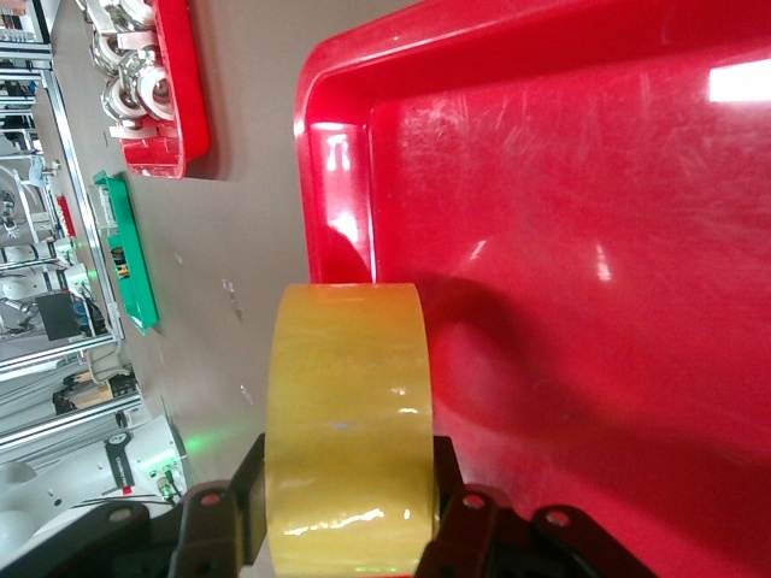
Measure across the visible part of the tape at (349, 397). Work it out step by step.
Real size: about 4.5 cm
Edge pixels: (265, 433), (431, 427)
Size in pixels = sqrt((431 - 265)^2 + (433 - 427)^2) = 166 px
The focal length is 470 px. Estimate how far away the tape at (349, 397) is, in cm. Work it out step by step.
Depth = focal length * real size / size in pixels = 470 * 4.5 / 166 = 12.7 cm
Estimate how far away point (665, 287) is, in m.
0.134
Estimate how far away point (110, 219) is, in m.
0.916
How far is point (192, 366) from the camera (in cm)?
76.6
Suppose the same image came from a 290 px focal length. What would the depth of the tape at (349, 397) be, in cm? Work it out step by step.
Depth = focal length * real size / size in pixels = 290 * 4.5 / 166 = 7.9 cm
